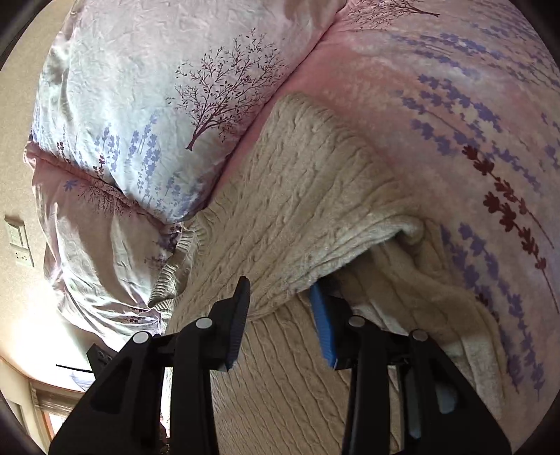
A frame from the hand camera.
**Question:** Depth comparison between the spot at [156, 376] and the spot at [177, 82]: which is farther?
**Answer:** spot at [177, 82]

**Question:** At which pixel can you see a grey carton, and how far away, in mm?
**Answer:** not in this picture

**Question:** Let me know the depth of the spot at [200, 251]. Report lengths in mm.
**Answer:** 258

